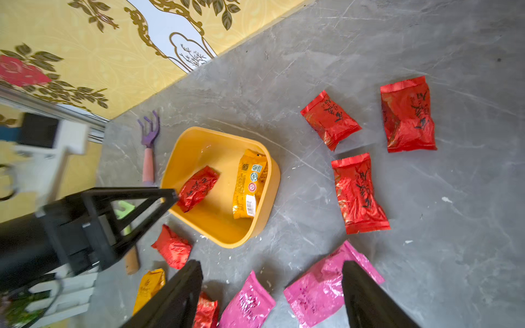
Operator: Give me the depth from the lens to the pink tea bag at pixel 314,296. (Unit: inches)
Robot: It's 9.6 in away.
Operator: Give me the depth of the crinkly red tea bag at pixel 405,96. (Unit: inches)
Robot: It's 10.0 in away.
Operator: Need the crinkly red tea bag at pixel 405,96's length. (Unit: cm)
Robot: Looks like 9.3 cm.
